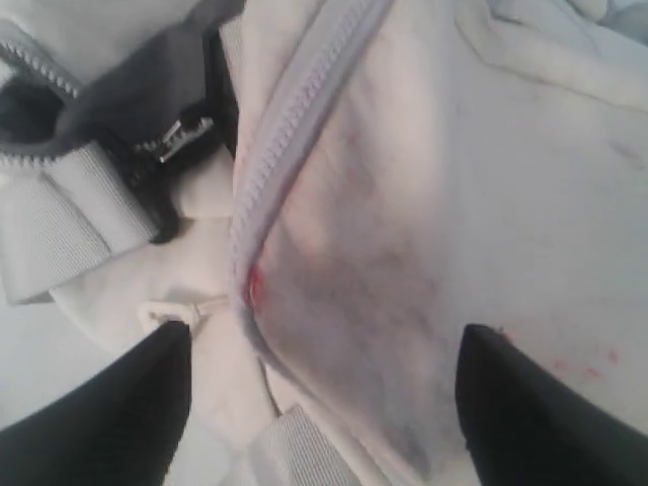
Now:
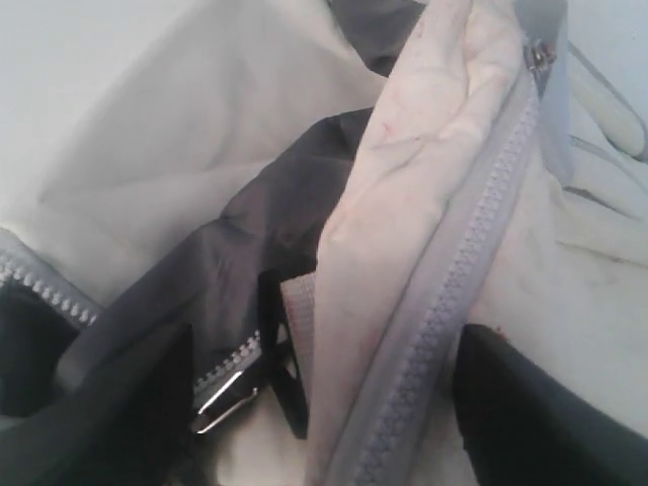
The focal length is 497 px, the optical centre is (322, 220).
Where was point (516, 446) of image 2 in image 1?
on the gripper
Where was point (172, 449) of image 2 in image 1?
on the gripper
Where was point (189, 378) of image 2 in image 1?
on the gripper
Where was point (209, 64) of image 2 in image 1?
out of view
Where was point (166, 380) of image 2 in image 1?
on the gripper
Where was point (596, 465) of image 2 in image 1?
on the gripper
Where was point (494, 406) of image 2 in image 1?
on the gripper
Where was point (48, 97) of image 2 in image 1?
out of view
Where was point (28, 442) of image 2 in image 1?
on the gripper
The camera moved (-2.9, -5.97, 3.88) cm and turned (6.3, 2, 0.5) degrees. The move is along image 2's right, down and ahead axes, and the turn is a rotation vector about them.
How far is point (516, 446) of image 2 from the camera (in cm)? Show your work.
In image 1: it moves with the camera, so can't triangulate
Estimated depth ≈ 9.0 cm
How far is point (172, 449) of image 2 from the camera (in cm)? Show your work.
In image 1: it moves with the camera, so can't triangulate
Estimated depth ≈ 10.5 cm
